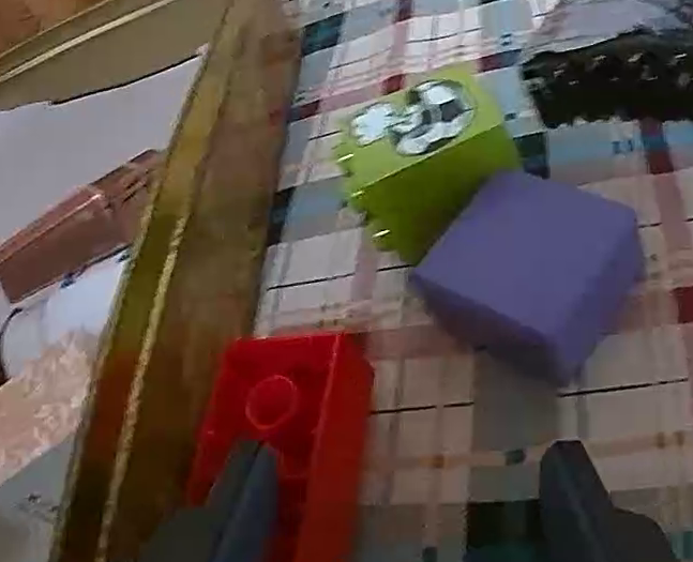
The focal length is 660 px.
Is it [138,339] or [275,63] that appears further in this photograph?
[275,63]

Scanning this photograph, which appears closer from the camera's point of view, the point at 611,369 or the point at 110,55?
the point at 611,369

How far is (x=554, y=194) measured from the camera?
0.465 ft

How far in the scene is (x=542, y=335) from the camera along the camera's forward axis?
0.122 meters

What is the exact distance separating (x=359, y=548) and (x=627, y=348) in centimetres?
7.2

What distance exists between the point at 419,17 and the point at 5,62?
0.706 feet

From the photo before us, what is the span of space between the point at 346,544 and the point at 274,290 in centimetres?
8.3

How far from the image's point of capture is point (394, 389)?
0.504ft

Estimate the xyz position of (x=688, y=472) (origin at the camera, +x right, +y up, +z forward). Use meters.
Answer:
(0.065, -0.037, 0.111)

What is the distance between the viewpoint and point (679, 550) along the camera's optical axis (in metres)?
0.103

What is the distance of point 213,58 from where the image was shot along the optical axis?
0.191 metres

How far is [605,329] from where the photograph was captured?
0.136 m

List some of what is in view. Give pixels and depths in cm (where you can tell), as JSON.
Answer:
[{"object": "red brick", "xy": [290, 470]}, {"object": "green block", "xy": [430, 149], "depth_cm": 15.1}, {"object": "tray", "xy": [183, 213], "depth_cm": 16.2}]

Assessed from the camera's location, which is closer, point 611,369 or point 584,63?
point 611,369

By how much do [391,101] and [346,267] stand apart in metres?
0.047

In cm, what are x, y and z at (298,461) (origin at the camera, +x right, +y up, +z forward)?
(-1.0, -3.6, 12.7)

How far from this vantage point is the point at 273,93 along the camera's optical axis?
233mm

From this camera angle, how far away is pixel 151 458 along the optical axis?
12.8cm
